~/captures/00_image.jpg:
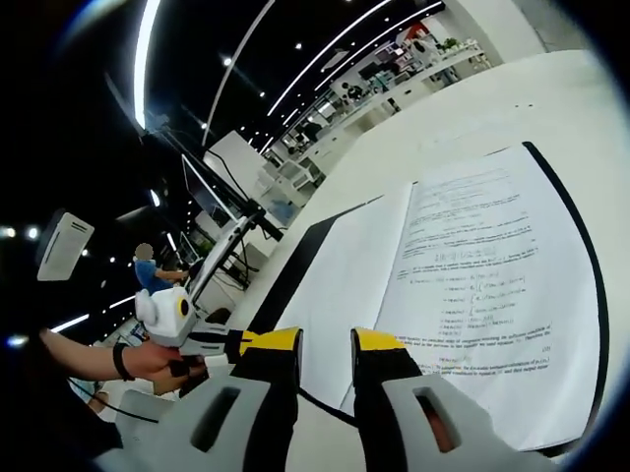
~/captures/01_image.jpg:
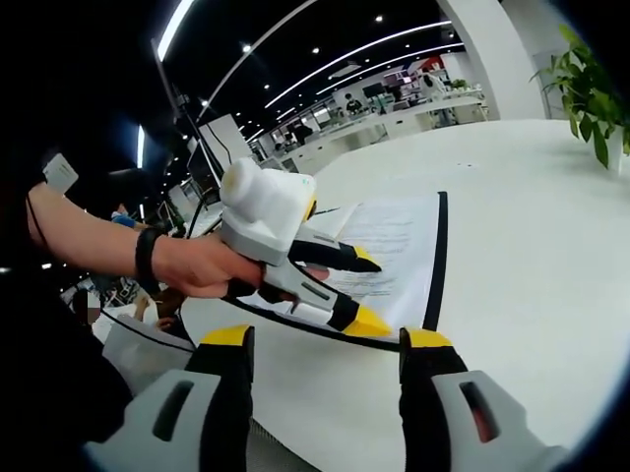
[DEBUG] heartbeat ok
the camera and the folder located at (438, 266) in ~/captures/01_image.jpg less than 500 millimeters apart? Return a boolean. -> true
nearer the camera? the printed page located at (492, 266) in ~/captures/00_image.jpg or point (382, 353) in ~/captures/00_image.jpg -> point (382, 353) in ~/captures/00_image.jpg
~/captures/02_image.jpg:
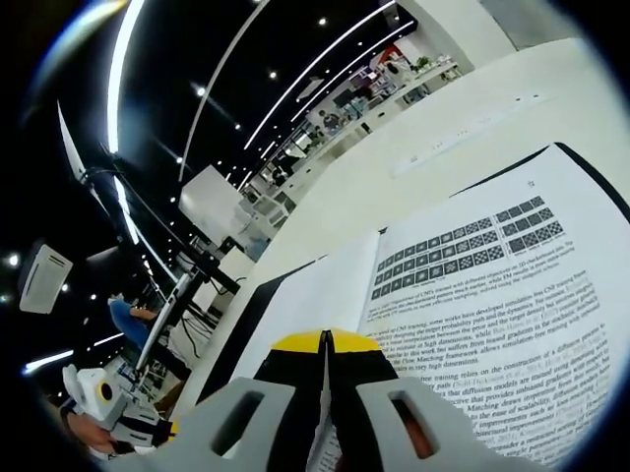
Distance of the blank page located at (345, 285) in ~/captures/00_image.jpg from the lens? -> 248 millimeters
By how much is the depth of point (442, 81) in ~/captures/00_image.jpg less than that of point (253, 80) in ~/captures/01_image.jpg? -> 811 millimeters
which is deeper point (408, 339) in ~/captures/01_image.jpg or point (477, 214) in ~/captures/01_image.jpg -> point (477, 214) in ~/captures/01_image.jpg
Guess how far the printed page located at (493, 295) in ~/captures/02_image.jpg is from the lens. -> 75 millimeters
